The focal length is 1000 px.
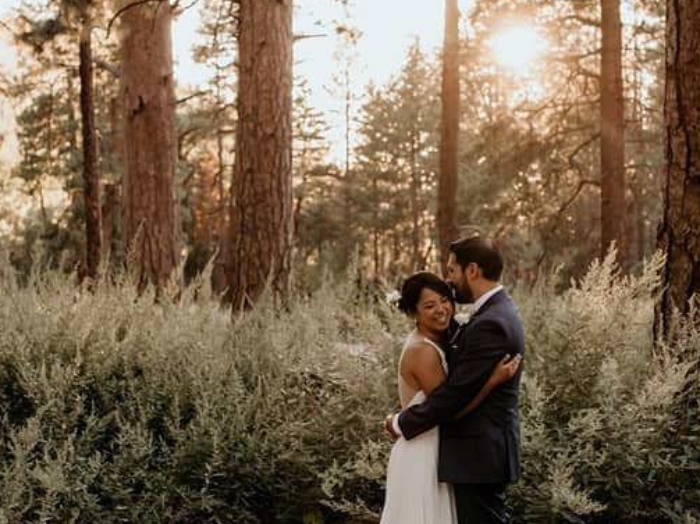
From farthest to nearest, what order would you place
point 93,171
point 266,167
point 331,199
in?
1. point 331,199
2. point 93,171
3. point 266,167

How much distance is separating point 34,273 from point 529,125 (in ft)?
48.5

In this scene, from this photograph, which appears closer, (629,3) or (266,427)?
(266,427)

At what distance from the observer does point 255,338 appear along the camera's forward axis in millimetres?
7563

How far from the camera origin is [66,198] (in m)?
40.9

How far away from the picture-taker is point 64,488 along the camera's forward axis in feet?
18.9

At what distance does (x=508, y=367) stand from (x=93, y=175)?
15.7 m

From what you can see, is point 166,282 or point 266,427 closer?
point 266,427

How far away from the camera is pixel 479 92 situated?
1432 inches

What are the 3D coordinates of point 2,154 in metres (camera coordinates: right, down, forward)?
(-13.63, -4.21, 40.72)

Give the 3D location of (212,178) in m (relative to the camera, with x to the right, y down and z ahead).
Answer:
(-6.99, -4.26, 52.00)

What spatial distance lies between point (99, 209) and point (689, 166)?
1560cm

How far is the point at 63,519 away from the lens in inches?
242

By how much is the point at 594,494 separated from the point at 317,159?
44.2 meters

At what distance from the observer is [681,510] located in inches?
212

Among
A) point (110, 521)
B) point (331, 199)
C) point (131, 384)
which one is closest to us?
point (110, 521)

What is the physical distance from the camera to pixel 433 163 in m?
46.1

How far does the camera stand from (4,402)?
24.3 ft

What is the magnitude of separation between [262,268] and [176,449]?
4.19m

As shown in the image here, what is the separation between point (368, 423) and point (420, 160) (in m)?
40.6

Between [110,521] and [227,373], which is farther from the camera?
[227,373]

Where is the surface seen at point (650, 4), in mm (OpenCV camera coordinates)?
(6278, -5379, 20549)

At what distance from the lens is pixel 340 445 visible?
20.4 ft
